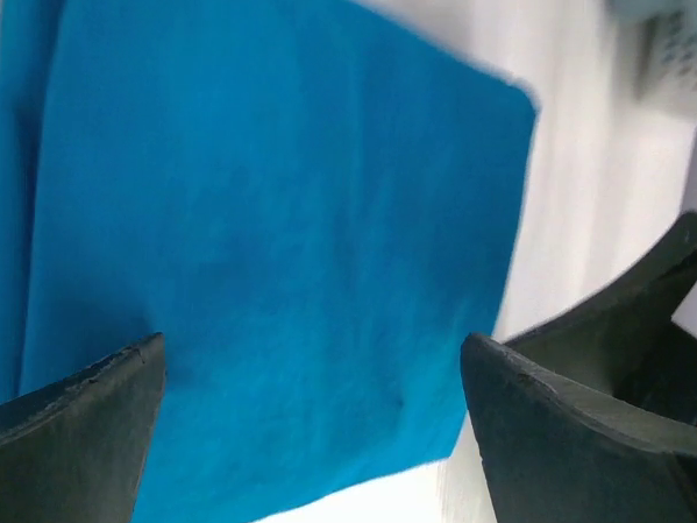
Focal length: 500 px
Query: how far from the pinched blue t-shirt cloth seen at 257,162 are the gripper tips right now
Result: Around 6.8 centimetres
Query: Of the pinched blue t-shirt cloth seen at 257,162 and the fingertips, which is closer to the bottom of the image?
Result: The fingertips
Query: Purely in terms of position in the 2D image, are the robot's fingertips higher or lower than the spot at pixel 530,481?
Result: Higher
